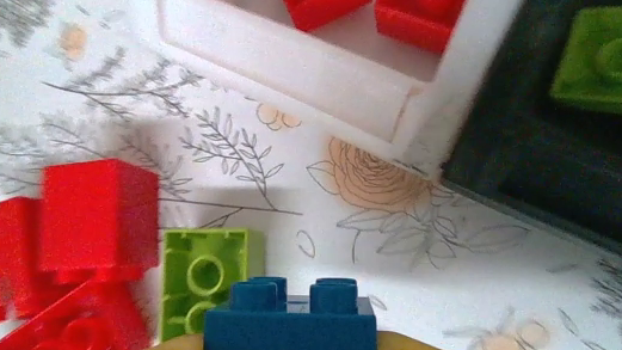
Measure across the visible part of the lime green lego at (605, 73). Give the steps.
Real size ~ 3.3 cm
Opposite edges: (605, 8), (605, 111)
Size in the image = 111 - 8 = 103 px
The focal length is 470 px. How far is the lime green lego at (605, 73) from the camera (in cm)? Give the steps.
Distance = focal length * real size / size in the image = 470 * 3.3 / 103 = 15.1 cm
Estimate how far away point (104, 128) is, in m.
0.206
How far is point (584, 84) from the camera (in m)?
0.145
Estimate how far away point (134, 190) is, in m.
0.174
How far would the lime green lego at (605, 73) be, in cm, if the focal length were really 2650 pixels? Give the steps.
Distance = focal length * real size / size in the image = 2650 * 3.3 / 103 = 84.9 cm
